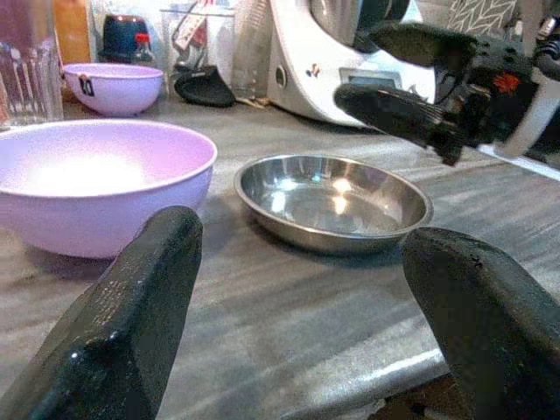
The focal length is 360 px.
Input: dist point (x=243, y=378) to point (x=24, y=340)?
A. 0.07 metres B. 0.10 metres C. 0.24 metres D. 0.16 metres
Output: B.
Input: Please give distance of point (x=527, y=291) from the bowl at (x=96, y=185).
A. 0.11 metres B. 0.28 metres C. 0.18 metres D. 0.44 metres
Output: B.
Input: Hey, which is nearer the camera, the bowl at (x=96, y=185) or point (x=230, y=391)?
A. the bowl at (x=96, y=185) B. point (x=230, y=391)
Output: B.
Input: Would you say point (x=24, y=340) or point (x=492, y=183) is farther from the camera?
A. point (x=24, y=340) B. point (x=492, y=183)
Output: B.
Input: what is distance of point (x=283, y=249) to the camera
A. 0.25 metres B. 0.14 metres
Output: A.
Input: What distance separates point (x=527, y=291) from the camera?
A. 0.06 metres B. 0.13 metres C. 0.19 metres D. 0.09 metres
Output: A.
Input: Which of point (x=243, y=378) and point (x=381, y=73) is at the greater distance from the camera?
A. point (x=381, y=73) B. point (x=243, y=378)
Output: A.
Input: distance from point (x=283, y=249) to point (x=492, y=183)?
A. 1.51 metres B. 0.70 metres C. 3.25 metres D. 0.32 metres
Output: D.
